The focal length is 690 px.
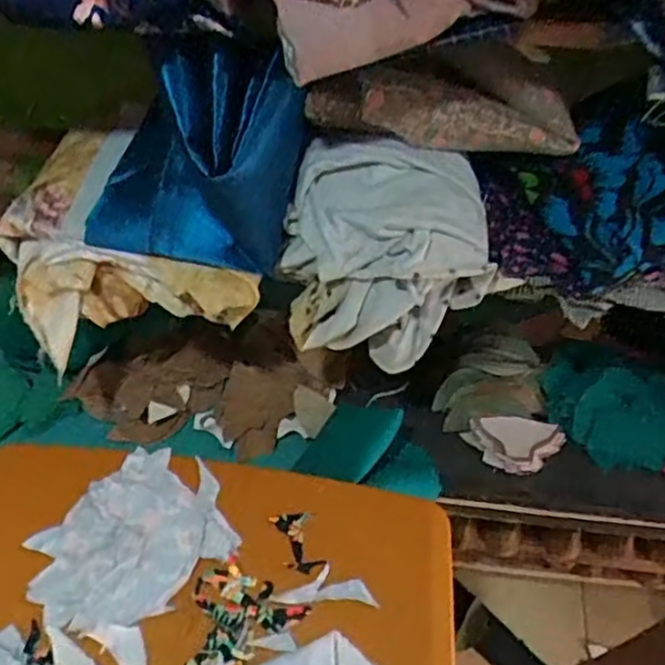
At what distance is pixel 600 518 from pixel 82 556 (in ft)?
1.808

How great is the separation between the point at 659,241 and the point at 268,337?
47.8cm

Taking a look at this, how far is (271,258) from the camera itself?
0.653 metres

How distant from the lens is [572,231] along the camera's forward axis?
2.002ft

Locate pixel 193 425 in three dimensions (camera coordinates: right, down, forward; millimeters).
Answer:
(-169, 114, 844)

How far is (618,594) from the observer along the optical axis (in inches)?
48.46

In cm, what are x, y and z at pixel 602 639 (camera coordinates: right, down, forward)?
(47.5, 54.1, 121.9)

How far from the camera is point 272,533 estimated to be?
0.637 m

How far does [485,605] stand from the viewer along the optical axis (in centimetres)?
125.0

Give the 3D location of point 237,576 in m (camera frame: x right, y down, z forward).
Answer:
(-0.083, 0.213, 0.605)

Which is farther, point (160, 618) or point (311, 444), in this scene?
point (311, 444)

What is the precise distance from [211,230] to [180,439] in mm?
299

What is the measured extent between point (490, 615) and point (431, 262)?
34.97 inches

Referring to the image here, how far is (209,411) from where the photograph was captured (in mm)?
854

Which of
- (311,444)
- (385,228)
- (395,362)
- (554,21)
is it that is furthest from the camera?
(311,444)

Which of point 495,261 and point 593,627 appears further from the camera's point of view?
point 593,627

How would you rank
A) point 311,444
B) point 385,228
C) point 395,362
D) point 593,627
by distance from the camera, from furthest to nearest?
1. point 593,627
2. point 311,444
3. point 395,362
4. point 385,228

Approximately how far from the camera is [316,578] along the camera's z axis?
1.991ft

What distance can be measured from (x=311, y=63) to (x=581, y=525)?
0.593 meters

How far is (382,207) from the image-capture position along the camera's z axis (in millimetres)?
600

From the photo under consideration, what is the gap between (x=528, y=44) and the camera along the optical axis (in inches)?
21.90

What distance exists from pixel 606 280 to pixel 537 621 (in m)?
0.858

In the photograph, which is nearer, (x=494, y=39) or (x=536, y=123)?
(x=494, y=39)
